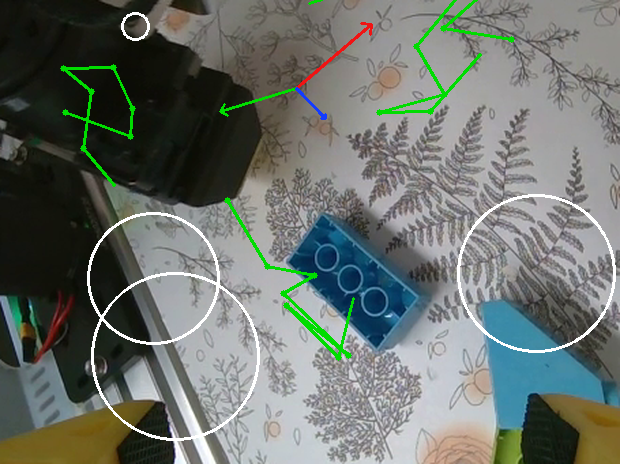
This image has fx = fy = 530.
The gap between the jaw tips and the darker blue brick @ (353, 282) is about 15.4 centimetres.
